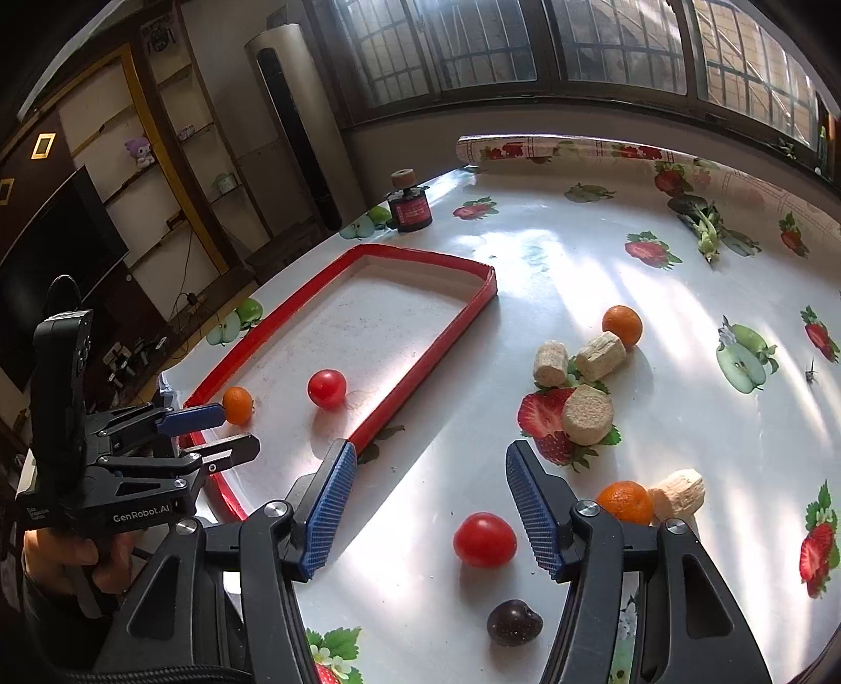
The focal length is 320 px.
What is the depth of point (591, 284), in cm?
28.8
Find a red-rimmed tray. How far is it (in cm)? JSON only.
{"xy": [421, 369], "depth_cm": 24.0}
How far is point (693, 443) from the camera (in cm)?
16.3
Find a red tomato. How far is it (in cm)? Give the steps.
Location: (326, 388)
Endpoints: (327, 369), (327, 411)
Size in the image = 411 - 369 = 42 px
Real size ≈ 3.4 cm
Distance = focal length * real size / size in the image = 320 * 3.4 / 42 = 25.9 cm
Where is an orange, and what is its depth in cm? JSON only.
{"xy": [238, 404], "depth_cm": 25.6}
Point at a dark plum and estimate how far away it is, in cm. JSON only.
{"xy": [514, 622], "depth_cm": 11.6}
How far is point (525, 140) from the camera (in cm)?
45.6
